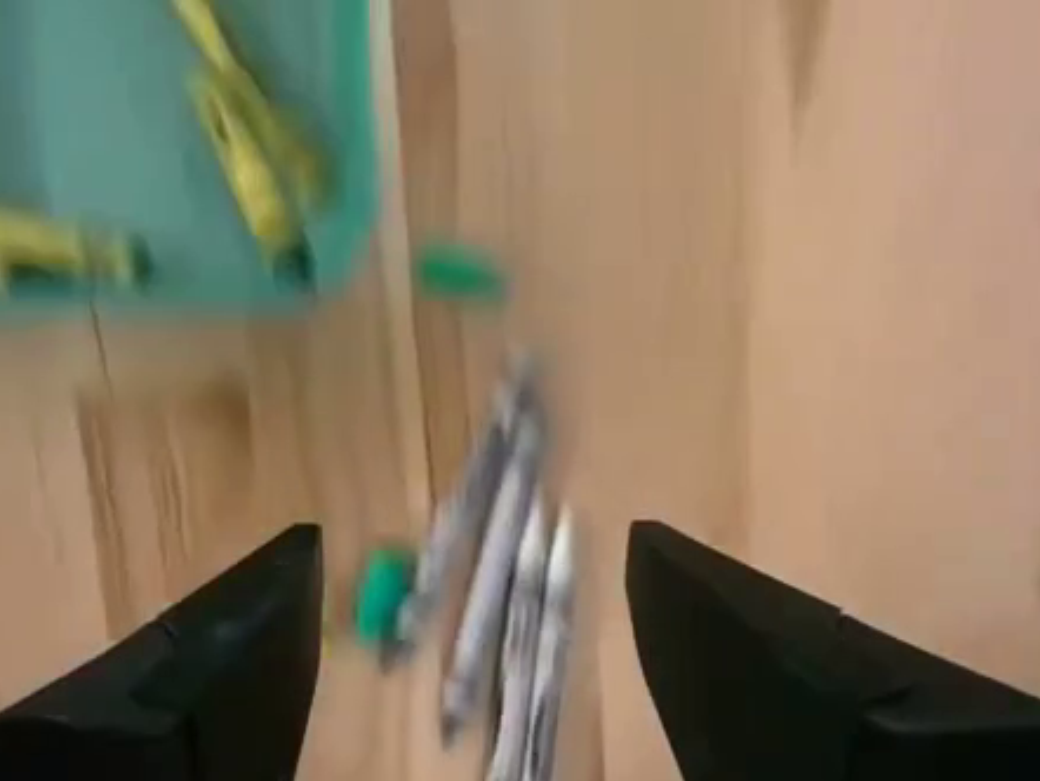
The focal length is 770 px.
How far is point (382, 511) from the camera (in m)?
0.200
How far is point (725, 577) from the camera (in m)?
0.085
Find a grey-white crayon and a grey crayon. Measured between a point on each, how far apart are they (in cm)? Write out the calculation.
Grey-white crayon: pixel (478, 638), depth ≈ 20.4 cm
Grey crayon: pixel (525, 603), depth ≈ 20.5 cm
Gap in the image plane ≈ 1.6 cm
Depth gap = 20.5 − 20.4 = 0.1 cm
Distance = √(gap in the image plane² + depth gap²) = √(1.6² + 0.1²) = 1.6 cm
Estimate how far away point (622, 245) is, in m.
0.199
